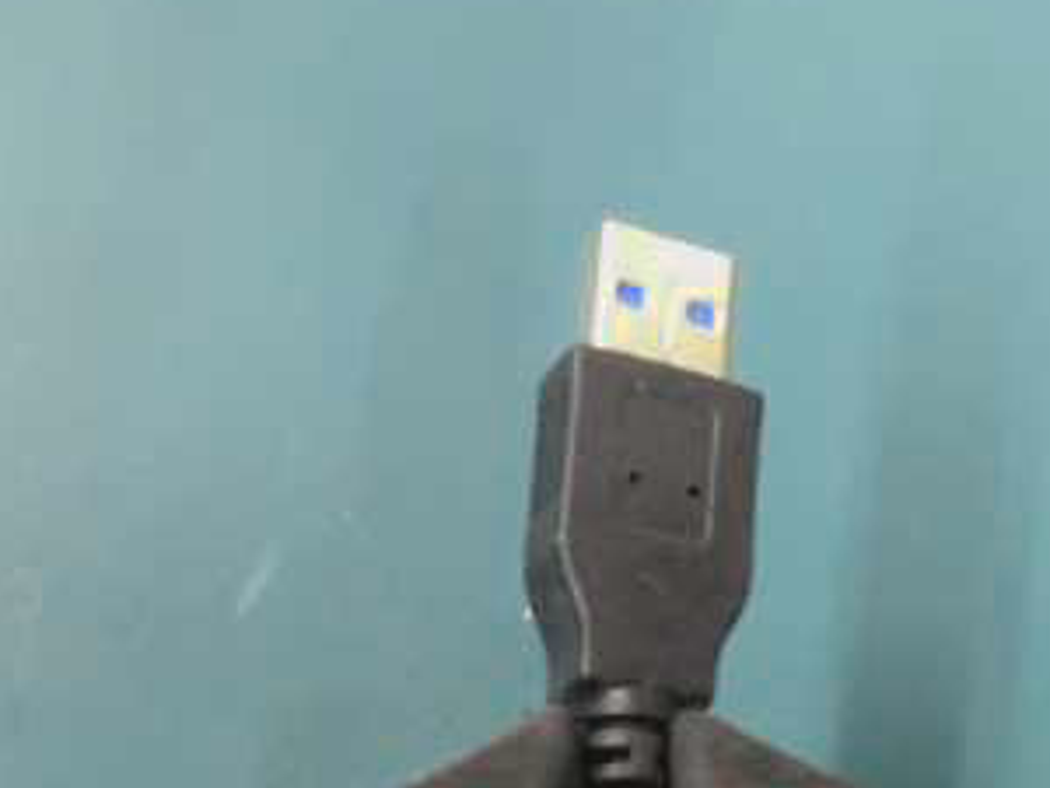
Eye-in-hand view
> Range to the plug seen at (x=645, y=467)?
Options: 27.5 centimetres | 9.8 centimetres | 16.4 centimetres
16.4 centimetres
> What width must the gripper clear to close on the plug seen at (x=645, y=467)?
1.6 centimetres
